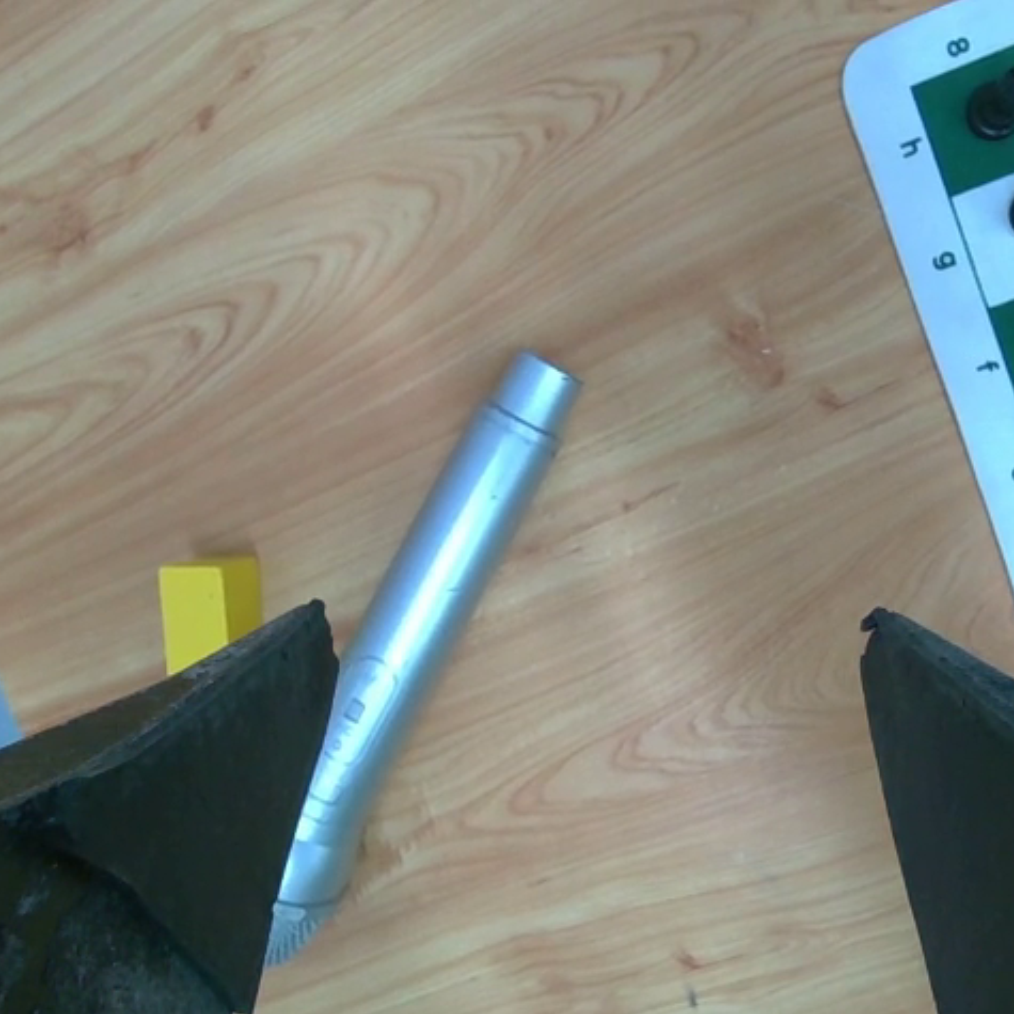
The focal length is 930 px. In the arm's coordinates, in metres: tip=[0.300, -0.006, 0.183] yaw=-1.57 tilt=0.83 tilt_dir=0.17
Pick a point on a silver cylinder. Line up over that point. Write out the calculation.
Silver cylinder: at (485, 487)
Where the gripper would land: (686, 533)
Offset right in the picture ≈ -0.062 m
Offset up in the picture ≈ 0.016 m
Picture right, in the arm's axes = (cos(yaw), sin(yaw)) = (cos(-1.57), sin(-1.57)) = (0.001, -1.000)
Picture up, in the arm's axes = (-sin(yaw), cos(yaw)) = (1.000, 0.001)
Move = offset right × picture right + offset up × picture up = -0.062 × (0.001, -1.000) + 0.016 × (1.000, 0.001) = (0.016, 0.062) m
Goal = tip + move = (0.300, -0.006) + (0.016, 0.062) = (0.316, 0.056) m
Distance to move = √(0.016² + 0.062²) = 0.064 m
Already lined up (within 0.02 m)? 0.064 ≥ 0.02, so no
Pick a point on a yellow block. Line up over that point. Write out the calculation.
Yellow block: at (208, 585)
Where the gripper would land: (686, 533)
Offset right in the picture ≈ -0.163 m
Offset up in the picture ≈ -0.020 m
Picture right, in the arm's axes = (cos(yaw), sin(yaw)) = (cos(-1.57), sin(-1.57)) = (0.001, -1.000)
Picture up, in the arm's axes = (-sin(yaw), cos(yaw)) = (1.000, 0.001)
Move = offset right × picture right + offset up × picture up = -0.163 × (0.001, -1.000) + (-0.020) × (1.000, 0.001) = (-0.020, 0.163) m
Goal = tip + move = (0.300, -0.006) + (-0.020, 0.163) = (0.280, 0.157) m
Distance to move = √((-0.020)² + 0.163²) = 0.164 m
Already lined up (within 0.02 m)? 0.164 ≥ 0.02, so no
